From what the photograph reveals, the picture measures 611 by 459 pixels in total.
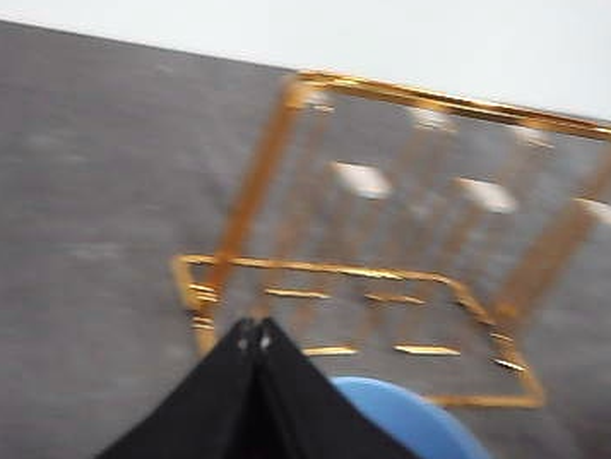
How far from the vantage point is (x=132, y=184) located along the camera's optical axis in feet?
1.83

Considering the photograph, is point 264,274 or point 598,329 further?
point 598,329

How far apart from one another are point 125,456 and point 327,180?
59.1 centimetres

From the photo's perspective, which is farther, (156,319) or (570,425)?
(570,425)

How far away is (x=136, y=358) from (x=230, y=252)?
0.255 feet

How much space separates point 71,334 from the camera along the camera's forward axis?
41.5 centimetres

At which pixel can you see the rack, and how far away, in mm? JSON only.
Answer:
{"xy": [449, 101], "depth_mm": 410}

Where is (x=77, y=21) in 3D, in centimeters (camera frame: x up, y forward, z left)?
(20.2, 73.4, 22.1)

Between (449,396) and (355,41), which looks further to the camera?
(355,41)

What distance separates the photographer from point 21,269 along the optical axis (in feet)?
1.45

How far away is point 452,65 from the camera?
0.97 metres

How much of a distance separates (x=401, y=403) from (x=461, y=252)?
0.36m

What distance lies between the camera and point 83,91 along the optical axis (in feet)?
2.12

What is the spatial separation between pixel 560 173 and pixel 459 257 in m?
0.30

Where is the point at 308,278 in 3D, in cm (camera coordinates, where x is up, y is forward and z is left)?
(-3.4, 54.3, -0.2)

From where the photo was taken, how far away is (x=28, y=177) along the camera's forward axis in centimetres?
51.8

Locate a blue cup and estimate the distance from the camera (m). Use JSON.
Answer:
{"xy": [420, 427], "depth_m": 0.308}

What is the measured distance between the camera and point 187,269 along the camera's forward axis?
0.50 metres

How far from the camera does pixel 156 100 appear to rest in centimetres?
68.3
